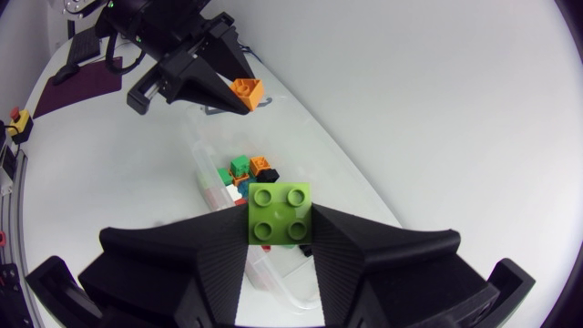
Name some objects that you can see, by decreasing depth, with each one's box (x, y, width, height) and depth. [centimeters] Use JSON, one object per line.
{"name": "black toy brick", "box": [256, 169, 24, 14], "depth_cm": 38.0}
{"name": "blue toy brick", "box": [238, 178, 18, 22], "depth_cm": 37.4}
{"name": "green toy brick", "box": [230, 155, 20, 22], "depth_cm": 37.2}
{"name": "green toy brick", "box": [218, 168, 15, 18], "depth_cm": 37.2}
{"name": "clear plastic bin", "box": [182, 105, 139, 208], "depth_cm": 32.2}
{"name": "green toy brick", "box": [248, 183, 64, 62], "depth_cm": 9.3}

